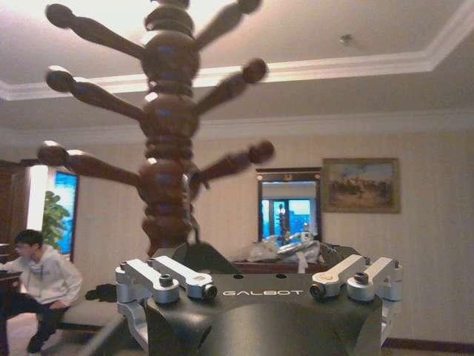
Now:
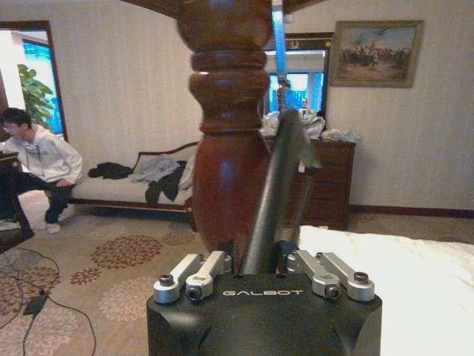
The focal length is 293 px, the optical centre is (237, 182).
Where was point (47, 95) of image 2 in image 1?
[64, 217]
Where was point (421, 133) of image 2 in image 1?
[419, 257]
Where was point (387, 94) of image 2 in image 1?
[378, 219]
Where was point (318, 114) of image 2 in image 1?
[315, 238]
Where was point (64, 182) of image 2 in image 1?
[59, 304]
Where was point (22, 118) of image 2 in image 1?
[35, 238]
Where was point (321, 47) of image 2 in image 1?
[312, 179]
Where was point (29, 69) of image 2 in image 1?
[54, 195]
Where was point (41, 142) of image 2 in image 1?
[46, 262]
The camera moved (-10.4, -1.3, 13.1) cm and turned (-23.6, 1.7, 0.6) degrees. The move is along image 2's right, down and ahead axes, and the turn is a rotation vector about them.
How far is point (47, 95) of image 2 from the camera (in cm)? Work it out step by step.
In image 1: (64, 217)
Lens distortion: small
With the camera's turn undone = (64, 217) rotated by (23.6, -1.7, -0.6) degrees = (45, 95)
Shift in x = 45 − 47 = -2 px, too small to triangulate
Depth ≈ 374.9 cm
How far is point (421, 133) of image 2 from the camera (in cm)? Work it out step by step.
In image 1: (419, 257)
Lens distortion: small
With the camera's turn undone = (419, 257) rotated by (23.6, -1.7, -0.6) degrees = (404, 132)
Shift in x = 404 − 421 = -17 px
Pixels from centre = 404 − 237 = 167 px
Depth = (focal length × move right − pixels from centre × move ahead) ÷ shift = (293 × (-10.4) − 167 × 13.1) ÷ (-17) = (-3047.2 − 2187.7) ÷ (-17) = -5234.9 ÷ (-17) = 307.9 cm
